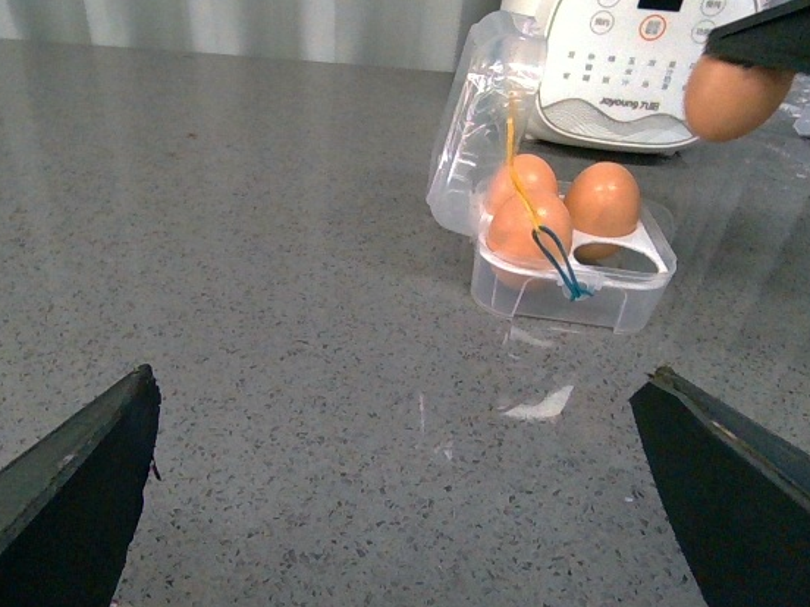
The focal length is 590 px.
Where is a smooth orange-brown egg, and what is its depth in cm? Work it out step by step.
Position in the image: (731, 98)
Opposite edges: (729, 139), (742, 66)
Size in pixels = sqrt((742 - 729)^2 + (139 - 66)^2) = 74 px
Physical size ≈ 3.2 cm
Distance from the camera = focal length * physical size / size in pixels = 590 * 3.2 / 74 = 25.5 cm
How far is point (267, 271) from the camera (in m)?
0.339
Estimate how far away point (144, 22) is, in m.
0.755
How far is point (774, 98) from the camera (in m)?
0.245
